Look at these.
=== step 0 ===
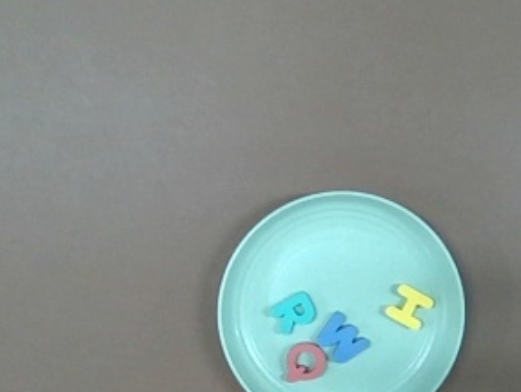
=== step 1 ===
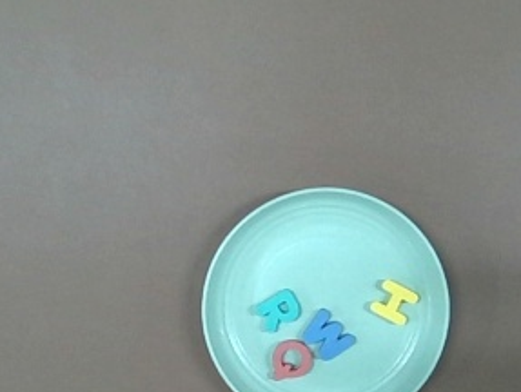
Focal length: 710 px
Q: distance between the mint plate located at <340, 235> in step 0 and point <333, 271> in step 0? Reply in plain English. The Euclidean distance from the mint plate located at <340, 235> in step 0 to point <333, 271> in step 0 measures 3.1 cm.
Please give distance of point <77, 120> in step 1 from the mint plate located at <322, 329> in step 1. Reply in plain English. The straight-line distance between point <77, 120> in step 1 and the mint plate located at <322, 329> in step 1 is 26.7 cm.
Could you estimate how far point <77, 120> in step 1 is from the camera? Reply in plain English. Measured from the camera, point <77, 120> in step 1 is 59.4 cm away.
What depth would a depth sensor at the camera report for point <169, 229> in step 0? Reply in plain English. The distance between the lens and point <169, 229> in step 0 is 59.3 cm.
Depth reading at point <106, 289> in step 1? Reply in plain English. Seen from the camera, point <106, 289> in step 1 lies at a depth of 59.4 cm.
